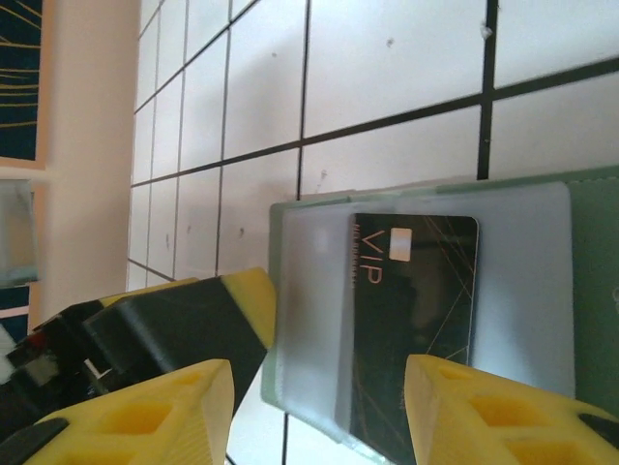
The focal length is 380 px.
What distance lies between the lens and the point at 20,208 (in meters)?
0.153

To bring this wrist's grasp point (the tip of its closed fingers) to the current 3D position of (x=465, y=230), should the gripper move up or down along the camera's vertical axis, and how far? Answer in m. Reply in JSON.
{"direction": "up", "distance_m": 0.036}

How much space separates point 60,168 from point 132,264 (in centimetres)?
18.0

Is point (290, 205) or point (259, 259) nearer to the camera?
point (290, 205)

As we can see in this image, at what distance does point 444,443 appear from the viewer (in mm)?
67

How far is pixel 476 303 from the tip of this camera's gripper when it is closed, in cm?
5.3

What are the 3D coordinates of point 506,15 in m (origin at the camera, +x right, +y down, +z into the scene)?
(0.059, -0.066, 0.113)

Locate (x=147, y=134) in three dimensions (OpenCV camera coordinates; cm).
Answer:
(-19.7, -12.4, 46.2)

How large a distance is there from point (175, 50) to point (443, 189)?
0.353 meters

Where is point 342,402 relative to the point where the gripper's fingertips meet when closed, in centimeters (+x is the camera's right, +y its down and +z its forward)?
(1.2, 3.4, 6.5)

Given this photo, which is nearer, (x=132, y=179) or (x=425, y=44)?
(x=425, y=44)

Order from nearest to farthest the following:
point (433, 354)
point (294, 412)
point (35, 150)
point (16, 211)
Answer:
point (433, 354) → point (16, 211) → point (294, 412) → point (35, 150)

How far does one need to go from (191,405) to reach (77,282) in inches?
22.94

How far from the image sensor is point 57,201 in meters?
0.536

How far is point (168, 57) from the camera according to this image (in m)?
0.399

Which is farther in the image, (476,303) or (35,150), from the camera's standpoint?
(35,150)

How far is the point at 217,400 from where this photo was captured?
0.081m

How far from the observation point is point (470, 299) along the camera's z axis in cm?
11.4

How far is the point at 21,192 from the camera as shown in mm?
153

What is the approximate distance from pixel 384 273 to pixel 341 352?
43 millimetres

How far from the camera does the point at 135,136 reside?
1.696 feet

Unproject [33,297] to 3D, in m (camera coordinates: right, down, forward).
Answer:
(-0.385, 0.086, 0.528)

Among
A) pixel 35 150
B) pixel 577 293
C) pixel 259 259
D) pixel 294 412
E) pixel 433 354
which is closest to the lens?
pixel 577 293

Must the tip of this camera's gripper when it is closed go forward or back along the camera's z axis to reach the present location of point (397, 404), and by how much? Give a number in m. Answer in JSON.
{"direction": "forward", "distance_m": 0.039}

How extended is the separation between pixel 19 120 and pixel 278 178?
0.491 m

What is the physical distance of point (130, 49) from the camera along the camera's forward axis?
57.0cm

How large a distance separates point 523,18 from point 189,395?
0.131 m
